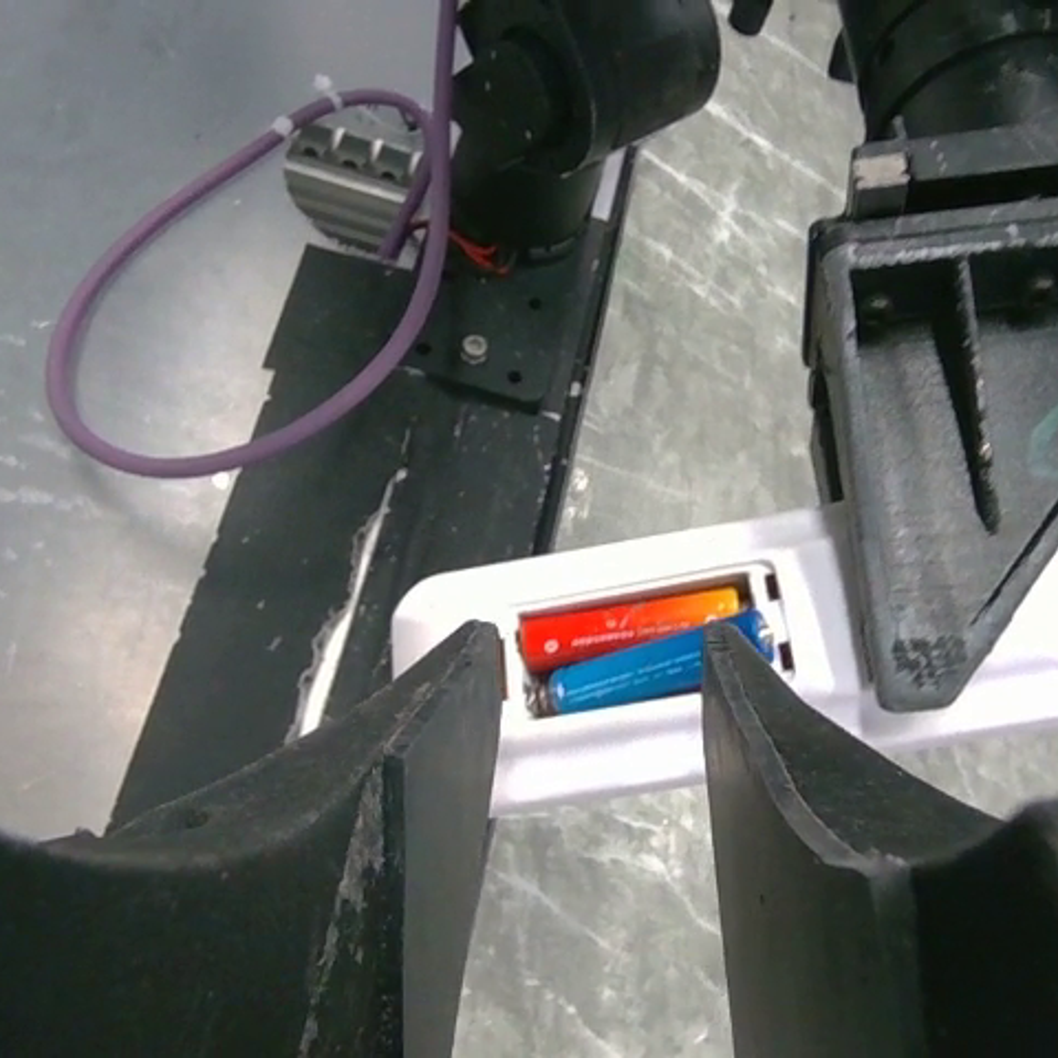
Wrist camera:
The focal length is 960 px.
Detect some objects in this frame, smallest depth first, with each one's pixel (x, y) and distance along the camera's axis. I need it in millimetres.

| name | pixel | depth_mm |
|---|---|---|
| blue battery | [668, 666] | 175 |
| red battery | [549, 642] | 180 |

